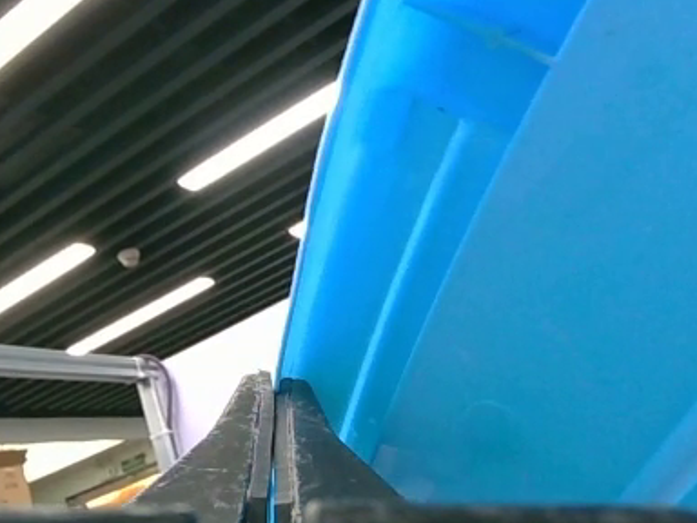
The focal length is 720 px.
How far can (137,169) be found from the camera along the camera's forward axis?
2.73m

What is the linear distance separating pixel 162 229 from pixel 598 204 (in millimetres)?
3130

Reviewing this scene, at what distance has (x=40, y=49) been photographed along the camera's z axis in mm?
2085

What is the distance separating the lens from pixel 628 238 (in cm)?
13.7

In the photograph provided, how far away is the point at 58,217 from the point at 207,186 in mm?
616

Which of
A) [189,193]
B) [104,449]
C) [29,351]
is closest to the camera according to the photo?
[29,351]

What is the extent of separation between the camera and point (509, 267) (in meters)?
0.14

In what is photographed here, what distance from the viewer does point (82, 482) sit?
14.088ft

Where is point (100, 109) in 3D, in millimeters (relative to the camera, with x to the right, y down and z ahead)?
(-853, -521, 2422)

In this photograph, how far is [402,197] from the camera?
0.13 metres

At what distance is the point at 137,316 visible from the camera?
12.134 ft

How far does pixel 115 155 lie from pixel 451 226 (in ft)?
8.61

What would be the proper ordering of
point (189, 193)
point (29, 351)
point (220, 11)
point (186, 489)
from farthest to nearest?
point (189, 193), point (220, 11), point (29, 351), point (186, 489)

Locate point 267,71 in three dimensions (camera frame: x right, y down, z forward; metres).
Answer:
(-0.289, -0.668, 2.552)

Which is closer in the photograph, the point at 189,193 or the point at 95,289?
the point at 189,193

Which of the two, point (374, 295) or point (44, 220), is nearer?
point (374, 295)

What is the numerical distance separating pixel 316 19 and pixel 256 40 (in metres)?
0.21

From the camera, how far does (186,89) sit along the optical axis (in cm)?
251.7

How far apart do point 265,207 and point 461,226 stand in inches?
125.74

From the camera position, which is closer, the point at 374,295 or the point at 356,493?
the point at 356,493

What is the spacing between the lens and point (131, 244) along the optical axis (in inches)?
124.13

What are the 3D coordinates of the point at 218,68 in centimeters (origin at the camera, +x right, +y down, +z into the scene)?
(-45.4, -66.9, 249.1)

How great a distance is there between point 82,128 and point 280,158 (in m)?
0.87
